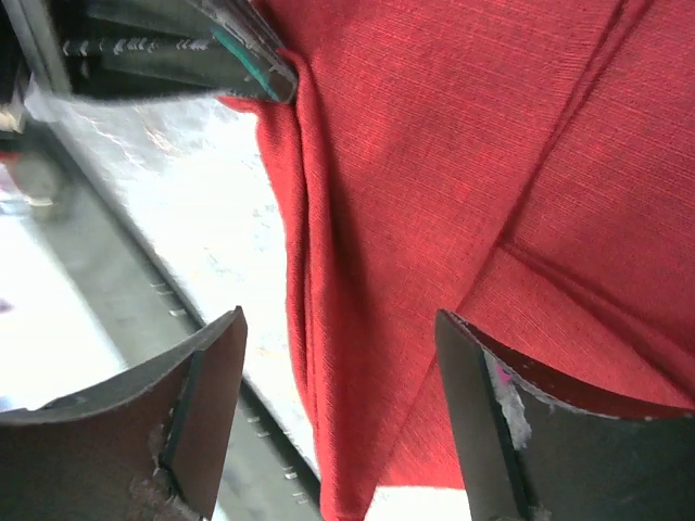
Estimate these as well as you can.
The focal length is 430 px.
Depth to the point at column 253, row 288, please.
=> Its depth is about 0.247 meters.
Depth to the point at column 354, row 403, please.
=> Its depth is about 0.196 meters.
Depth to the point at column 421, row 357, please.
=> Its depth is about 0.189 meters.
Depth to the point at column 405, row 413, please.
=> Its depth is about 0.198 meters.
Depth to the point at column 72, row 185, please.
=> Its depth is about 0.324 meters.
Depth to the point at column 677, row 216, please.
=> Its depth is about 0.130 meters.
